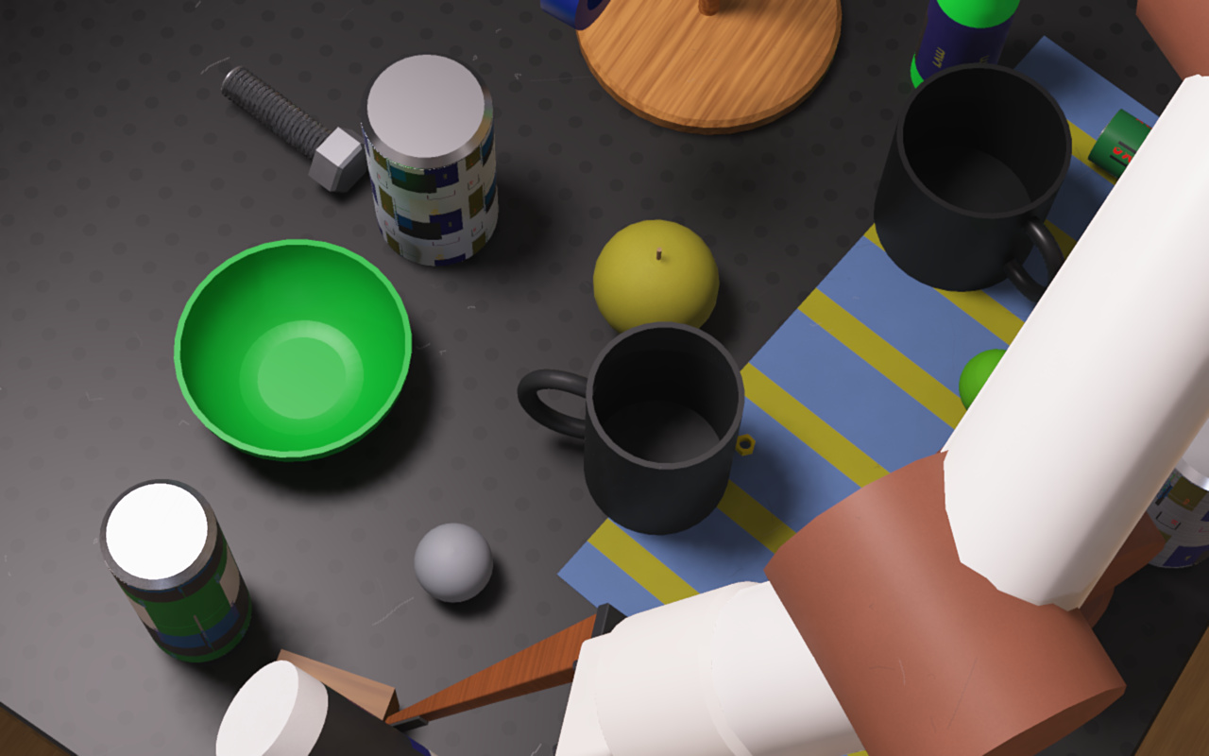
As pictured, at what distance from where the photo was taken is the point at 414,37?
1262mm

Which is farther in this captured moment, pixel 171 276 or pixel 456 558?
pixel 171 276

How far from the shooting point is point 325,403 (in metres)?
1.173

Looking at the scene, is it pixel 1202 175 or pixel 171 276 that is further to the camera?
pixel 171 276

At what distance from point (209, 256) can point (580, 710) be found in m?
0.511

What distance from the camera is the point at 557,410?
3.867 ft

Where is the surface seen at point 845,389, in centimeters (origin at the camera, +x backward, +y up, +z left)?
(-118.5, -0.6, -12.8)

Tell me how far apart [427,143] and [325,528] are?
0.683ft

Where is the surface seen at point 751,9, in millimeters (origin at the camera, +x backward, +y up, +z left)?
(-1257, 207, -83)

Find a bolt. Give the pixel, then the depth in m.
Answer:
(300, 131), 1.213 m

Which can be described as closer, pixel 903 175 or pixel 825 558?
pixel 825 558

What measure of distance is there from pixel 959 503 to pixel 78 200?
69.0 centimetres

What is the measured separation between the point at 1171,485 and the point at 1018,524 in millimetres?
427

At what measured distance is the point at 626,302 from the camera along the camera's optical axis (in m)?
1.148

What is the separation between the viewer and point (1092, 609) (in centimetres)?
110.6

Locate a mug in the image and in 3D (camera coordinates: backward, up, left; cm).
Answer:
(977, 166), at (-123.3, 11.7, -20.6)

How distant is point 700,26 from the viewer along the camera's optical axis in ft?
4.109

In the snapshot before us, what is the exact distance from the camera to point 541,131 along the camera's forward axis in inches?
48.86

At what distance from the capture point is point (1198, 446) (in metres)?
1.046
